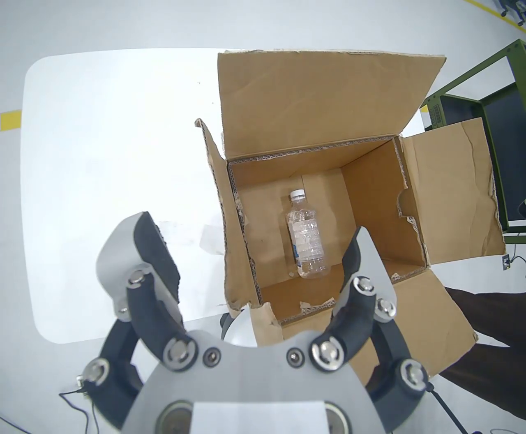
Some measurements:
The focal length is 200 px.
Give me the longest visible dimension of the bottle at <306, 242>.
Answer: about 182 mm
